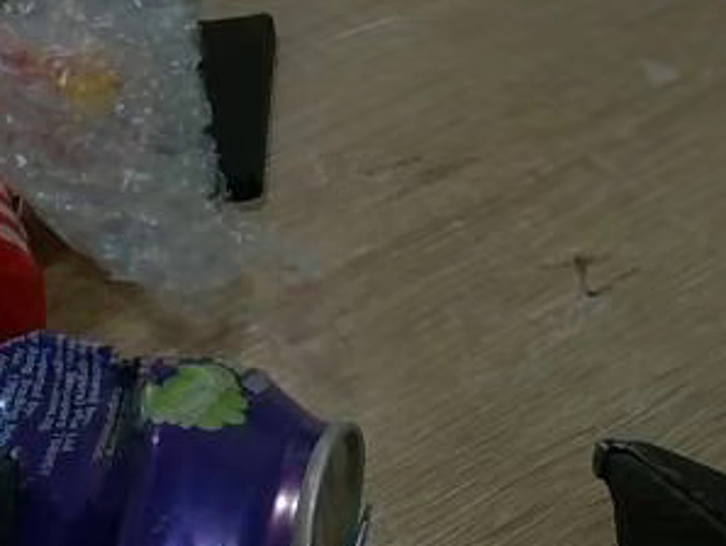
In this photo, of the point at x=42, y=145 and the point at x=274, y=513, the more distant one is the point at x=42, y=145.
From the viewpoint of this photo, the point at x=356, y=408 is 16 centimetres away.
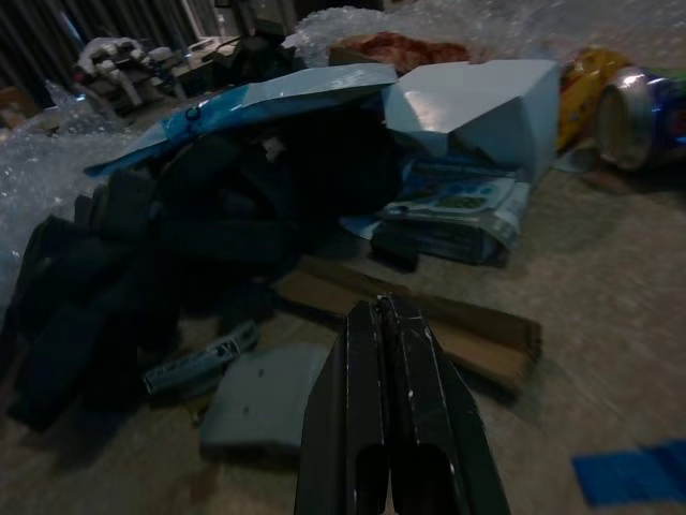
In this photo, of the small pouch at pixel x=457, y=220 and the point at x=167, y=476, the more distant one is the small pouch at pixel x=457, y=220.
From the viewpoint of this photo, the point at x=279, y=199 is 25 centimetres away.
